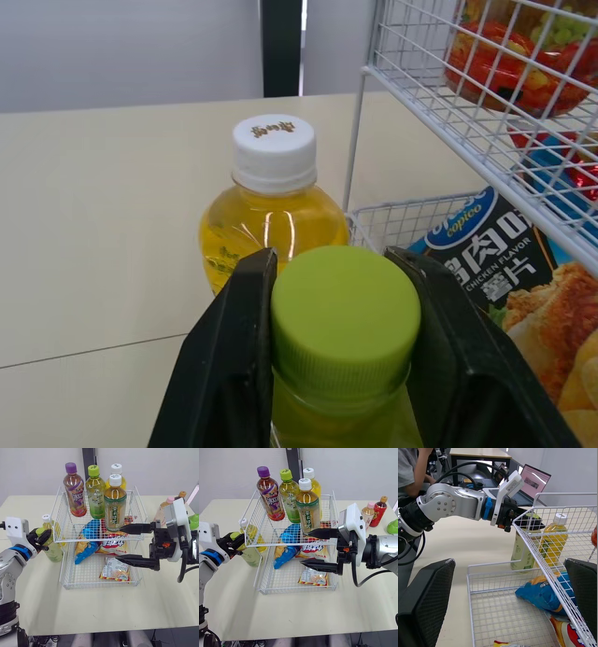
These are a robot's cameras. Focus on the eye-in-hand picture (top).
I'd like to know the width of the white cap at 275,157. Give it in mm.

Around 27 mm

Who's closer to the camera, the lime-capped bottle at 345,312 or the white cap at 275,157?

The lime-capped bottle

